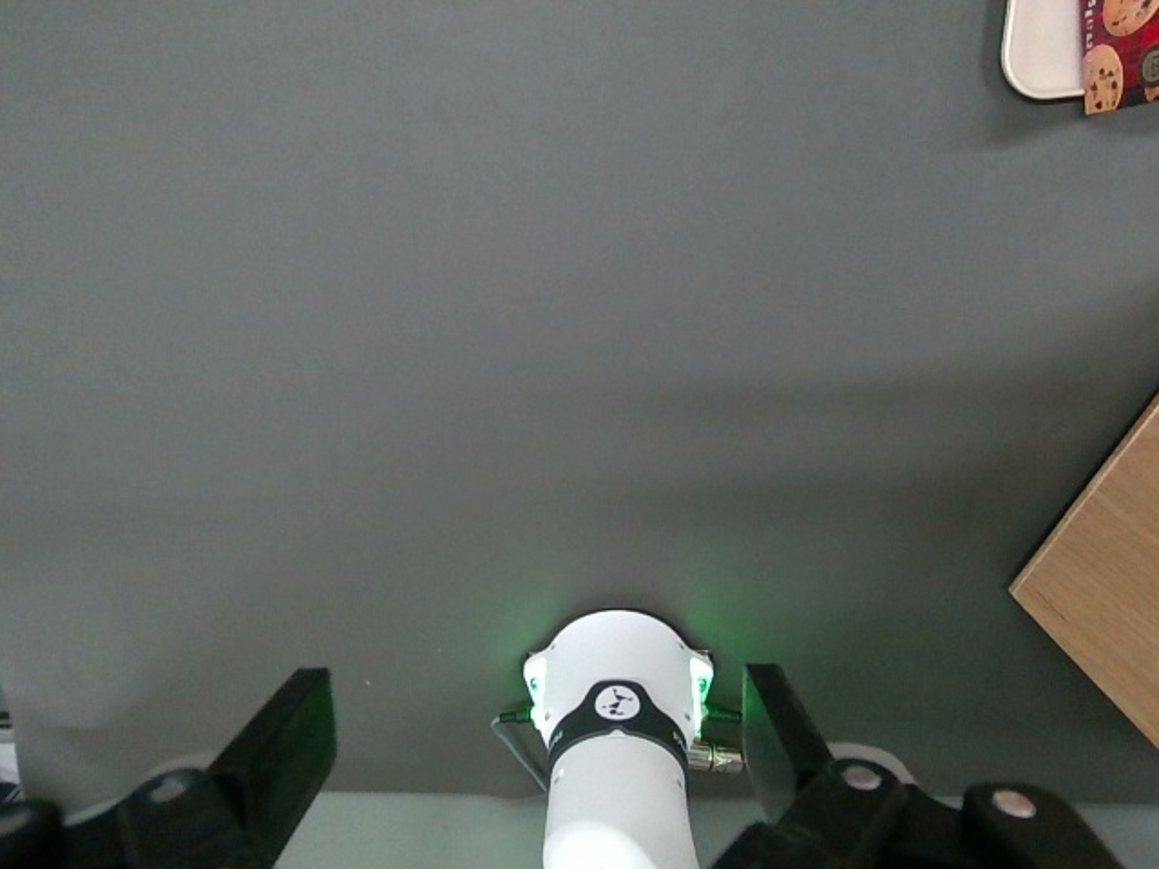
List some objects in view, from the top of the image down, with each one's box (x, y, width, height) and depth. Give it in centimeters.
- white tray: [1001, 0, 82, 100], 47.7 cm
- light wooden box: [1011, 398, 148, 350], 57.0 cm

